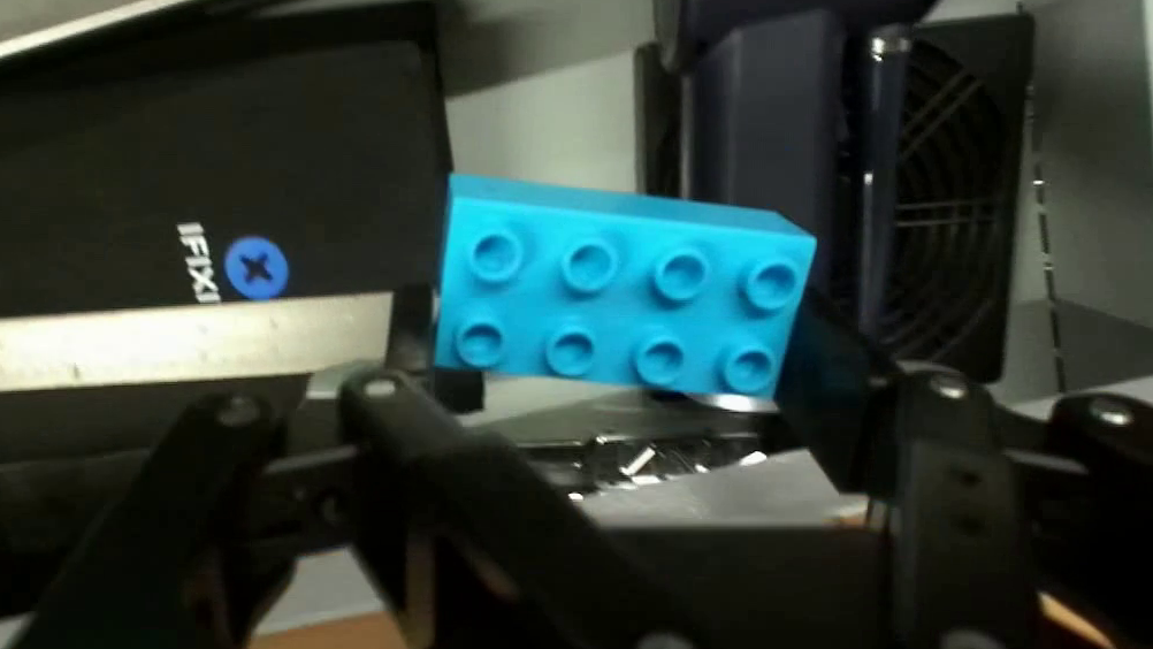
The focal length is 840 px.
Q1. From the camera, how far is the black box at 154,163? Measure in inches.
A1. Close to 11.9 inches.

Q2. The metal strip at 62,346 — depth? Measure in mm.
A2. It's roughly 316 millimeters from the lens.

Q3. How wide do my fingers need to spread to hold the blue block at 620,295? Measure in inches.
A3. It's about 1.4 inches across.

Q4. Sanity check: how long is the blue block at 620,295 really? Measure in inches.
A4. Roughly 2.6 inches at its longest.

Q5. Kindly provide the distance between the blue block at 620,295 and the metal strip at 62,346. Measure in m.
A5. 0.244 meters

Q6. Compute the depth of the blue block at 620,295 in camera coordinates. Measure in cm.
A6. The camera is 15.0 centimeters from the blue block at 620,295.

